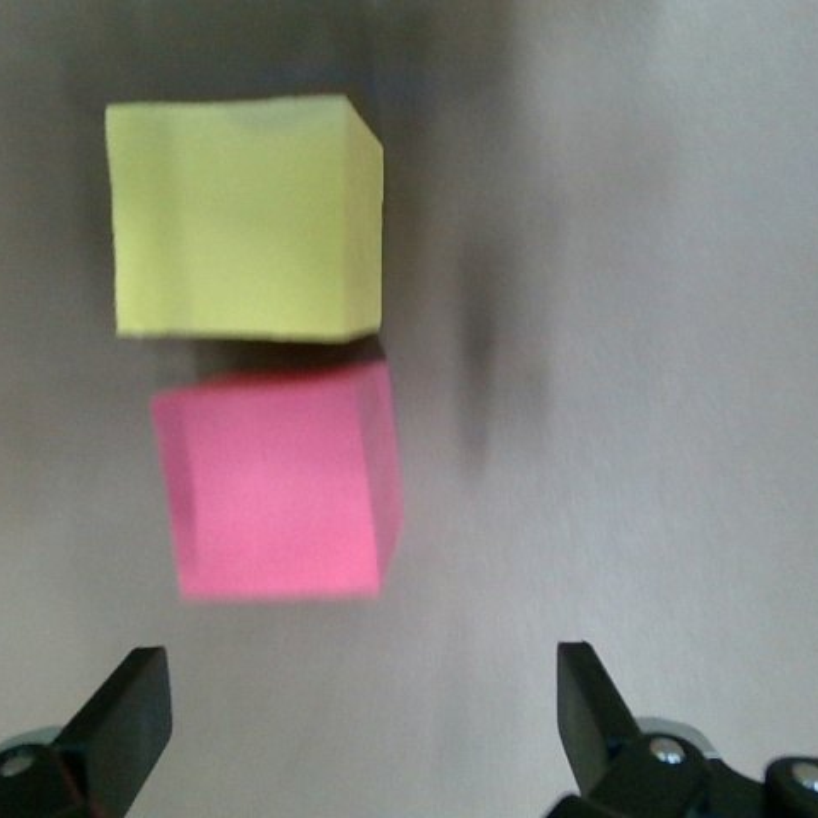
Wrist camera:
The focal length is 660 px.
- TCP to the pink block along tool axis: 2.6 centimeters
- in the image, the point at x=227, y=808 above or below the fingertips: below
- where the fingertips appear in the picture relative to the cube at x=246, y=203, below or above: below
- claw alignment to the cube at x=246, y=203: 3.0 centimeters to the left, then 11.2 centimeters up
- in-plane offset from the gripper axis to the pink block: 2.5 centimeters to the left, then 4.1 centimeters up
